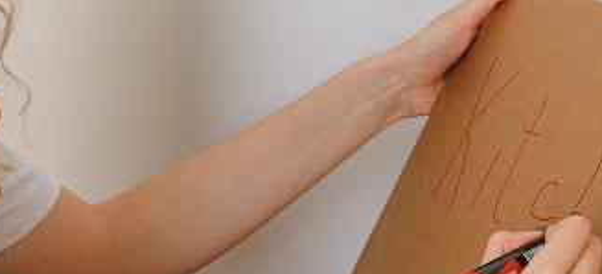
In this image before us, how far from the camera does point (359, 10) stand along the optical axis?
38.5 inches

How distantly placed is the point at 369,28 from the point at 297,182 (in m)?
0.15

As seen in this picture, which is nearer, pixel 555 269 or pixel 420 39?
pixel 555 269

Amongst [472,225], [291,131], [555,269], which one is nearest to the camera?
[555,269]

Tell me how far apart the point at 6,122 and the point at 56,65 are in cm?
7

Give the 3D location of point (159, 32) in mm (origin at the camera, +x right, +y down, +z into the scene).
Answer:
(-119, -88, 1031)

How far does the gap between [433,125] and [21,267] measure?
30 cm

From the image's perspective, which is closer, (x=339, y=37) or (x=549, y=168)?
(x=549, y=168)

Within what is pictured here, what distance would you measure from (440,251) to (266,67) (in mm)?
295

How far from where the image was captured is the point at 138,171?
108 cm

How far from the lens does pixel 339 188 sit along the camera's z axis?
106cm

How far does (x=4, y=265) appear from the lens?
2.75ft

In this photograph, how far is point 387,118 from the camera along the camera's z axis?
2.97 feet

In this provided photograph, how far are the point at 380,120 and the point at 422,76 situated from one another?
0.18 ft

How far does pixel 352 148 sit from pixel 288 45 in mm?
139

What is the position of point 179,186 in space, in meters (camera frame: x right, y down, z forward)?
(-0.09, 0.04, 0.91)

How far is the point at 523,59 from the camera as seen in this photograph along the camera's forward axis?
2.51ft

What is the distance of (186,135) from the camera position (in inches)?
41.8

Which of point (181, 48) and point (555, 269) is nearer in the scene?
point (555, 269)

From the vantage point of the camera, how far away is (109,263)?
2.94 ft

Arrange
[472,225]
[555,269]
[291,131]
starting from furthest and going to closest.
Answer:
[291,131], [472,225], [555,269]

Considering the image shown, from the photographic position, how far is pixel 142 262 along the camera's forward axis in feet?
2.99

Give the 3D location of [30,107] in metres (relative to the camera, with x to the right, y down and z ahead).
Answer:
(-0.23, -0.03, 1.05)
